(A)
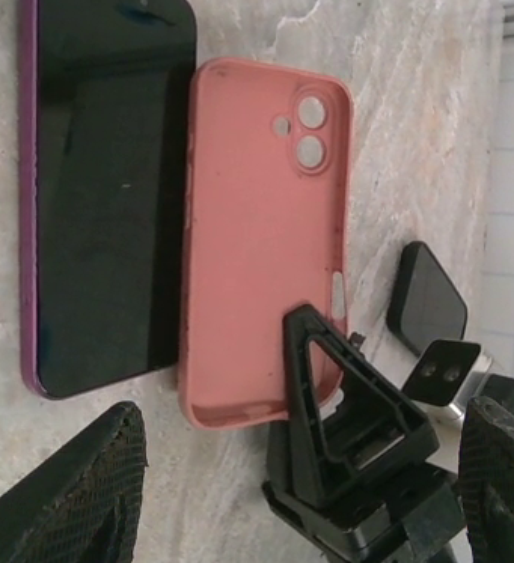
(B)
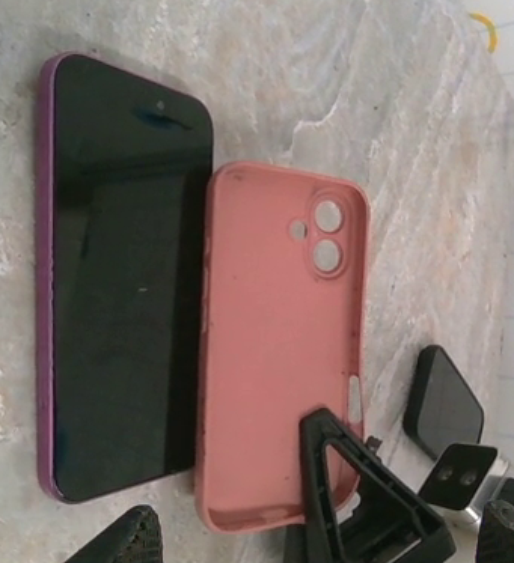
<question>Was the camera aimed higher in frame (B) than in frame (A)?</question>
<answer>yes</answer>
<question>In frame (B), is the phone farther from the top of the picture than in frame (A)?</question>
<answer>yes</answer>
